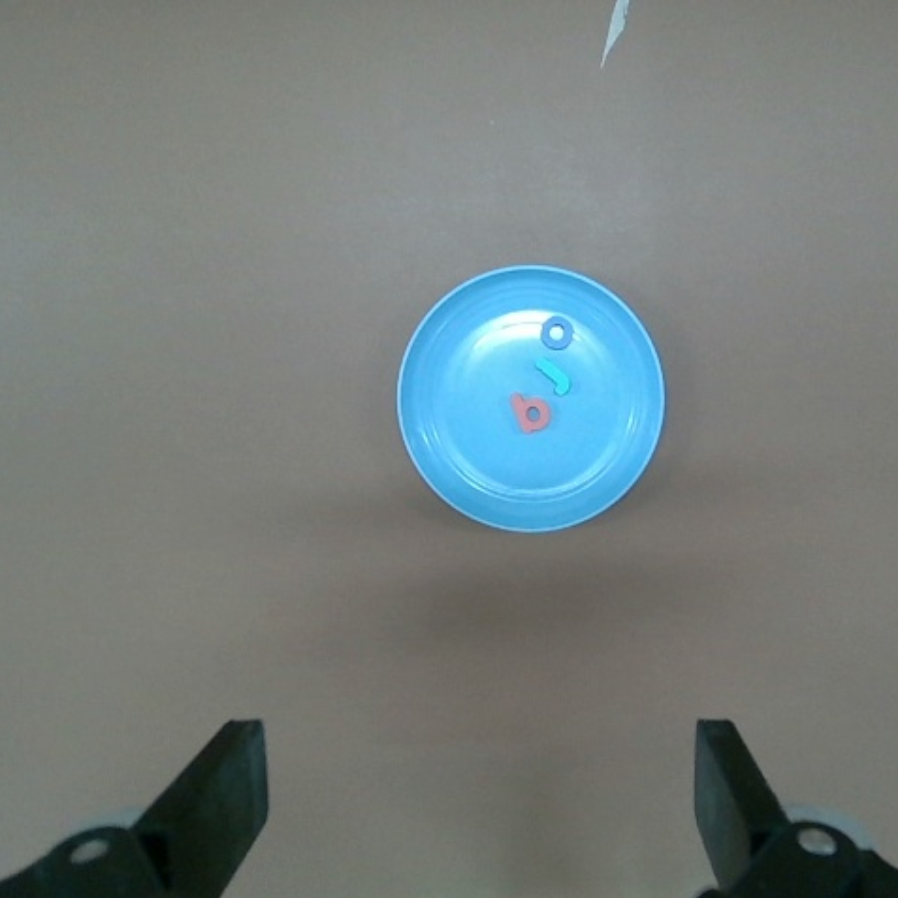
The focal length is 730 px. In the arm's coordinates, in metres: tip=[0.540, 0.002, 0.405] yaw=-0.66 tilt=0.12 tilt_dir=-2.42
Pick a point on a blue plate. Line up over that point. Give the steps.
Blue plate: pixel (529, 381)
Spot straight below the gripper: (527, 433)
Offset right in the image ≈ 0.003 m
Offset up in the image ≈ 0.039 m
Image right, in the arm's axes = (cos(yaw), sin(yaw)) = (cos(-0.66), sin(-0.66)) = (0.790, -0.613)
Image up, in the arm's axes = (-sin(yaw), cos(yaw)) = (0.613, 0.790)
Move = offset right · image right + offset up · image up = 0.003 · (0.790, -0.613) + 0.039 · (0.613, 0.790) = (0.026, 0.029) m
Target = tip + move = (0.540, 0.002) + (0.026, 0.029) = (0.566, 0.031) m
Length of the move = √(0.026² + 0.029²) = 0.039 m
Lined up to begin with (within 0.02 m)? 0.039 ≥ 0.02, so no
